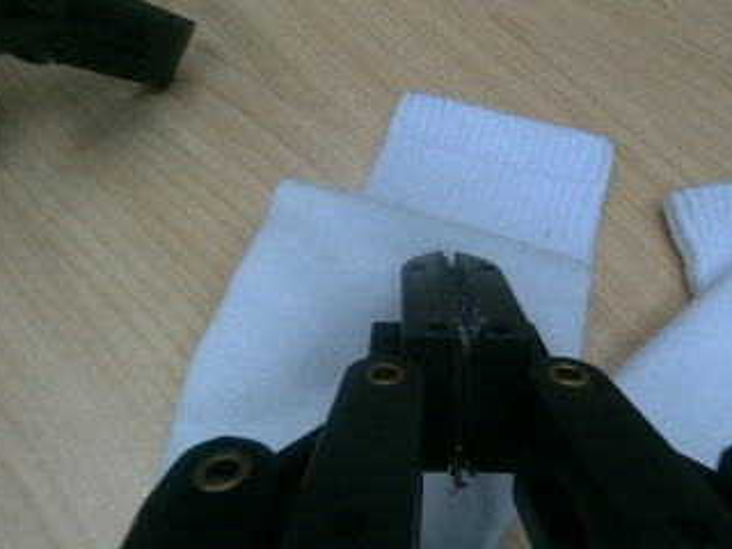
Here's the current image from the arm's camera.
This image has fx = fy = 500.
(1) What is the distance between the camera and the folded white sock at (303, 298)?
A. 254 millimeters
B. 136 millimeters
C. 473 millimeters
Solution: B
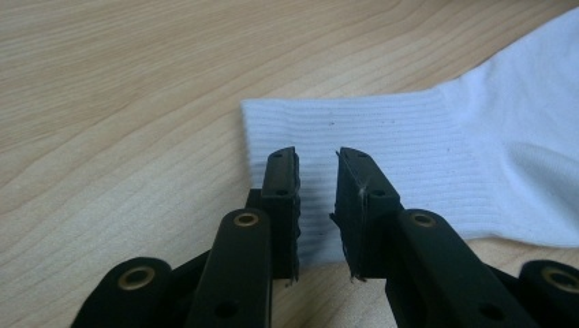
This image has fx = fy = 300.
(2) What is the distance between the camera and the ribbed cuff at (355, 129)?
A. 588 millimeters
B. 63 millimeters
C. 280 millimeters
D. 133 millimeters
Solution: D
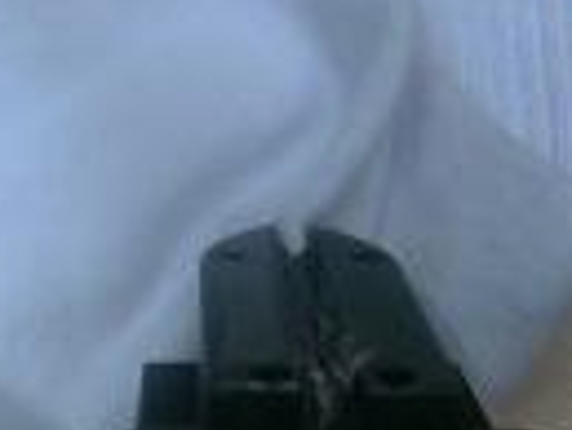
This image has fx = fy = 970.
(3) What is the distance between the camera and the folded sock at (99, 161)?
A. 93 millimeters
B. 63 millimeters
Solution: A
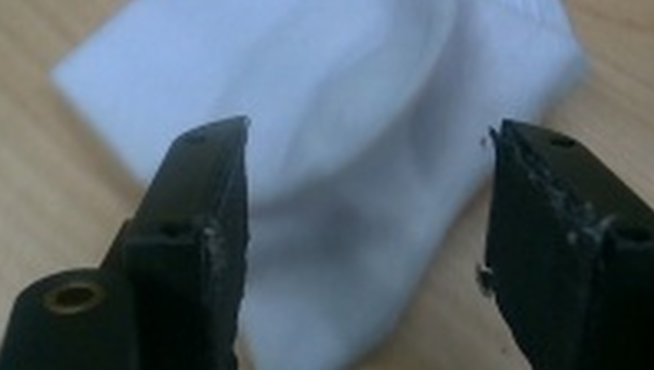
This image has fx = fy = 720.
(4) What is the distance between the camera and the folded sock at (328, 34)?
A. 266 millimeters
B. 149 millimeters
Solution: B
